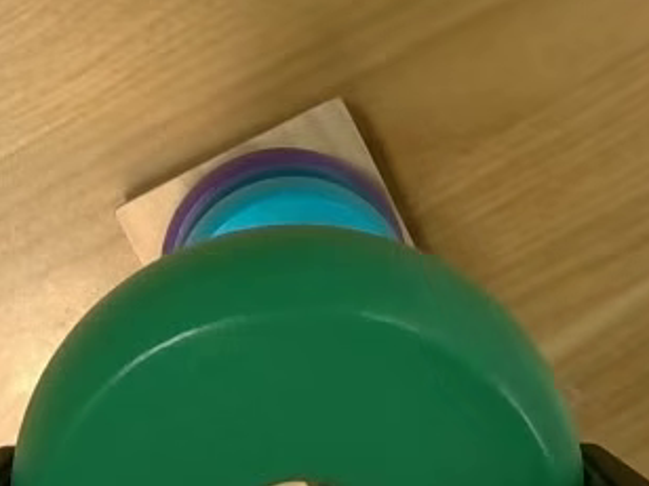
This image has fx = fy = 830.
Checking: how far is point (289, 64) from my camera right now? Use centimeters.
28.4 centimeters.
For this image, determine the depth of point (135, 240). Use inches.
10.5 inches.
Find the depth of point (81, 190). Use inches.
11.1 inches.
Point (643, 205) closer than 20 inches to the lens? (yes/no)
Yes.
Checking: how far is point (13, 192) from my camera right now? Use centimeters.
27.9 centimeters.
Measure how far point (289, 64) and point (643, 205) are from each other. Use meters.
0.139 meters.
